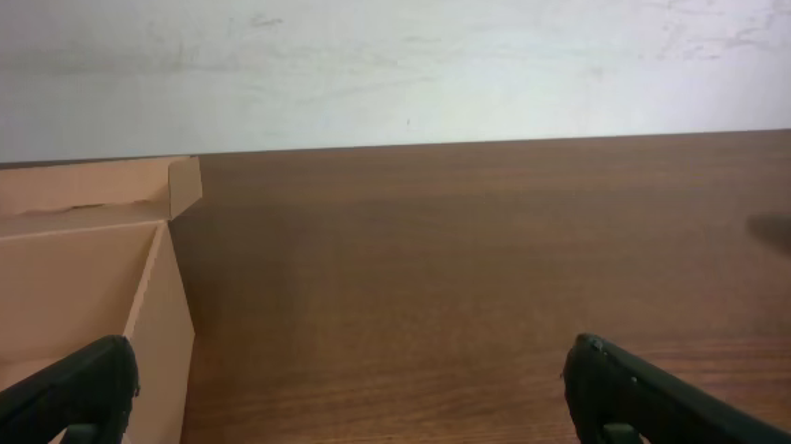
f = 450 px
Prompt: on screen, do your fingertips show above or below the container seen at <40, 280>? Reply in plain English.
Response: In the photo, the fingertips are below the container seen at <40, 280>.

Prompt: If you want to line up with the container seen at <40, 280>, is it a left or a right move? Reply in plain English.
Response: From the hand's current position, the container seen at <40, 280> is to the left.

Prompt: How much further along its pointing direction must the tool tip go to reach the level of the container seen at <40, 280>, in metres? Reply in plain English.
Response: Along the tool axis, the container seen at <40, 280> sits beyond the tool tip by 0.157 m.

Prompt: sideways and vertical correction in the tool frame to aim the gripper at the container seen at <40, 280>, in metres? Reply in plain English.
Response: Aligning the claw with the container seen at <40, 280> in the gripper frame takes 0.200 m to the left and 0.098 m down.

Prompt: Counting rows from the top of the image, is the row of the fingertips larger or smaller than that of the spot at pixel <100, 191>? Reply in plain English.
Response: The row number is larger for the fingertips.

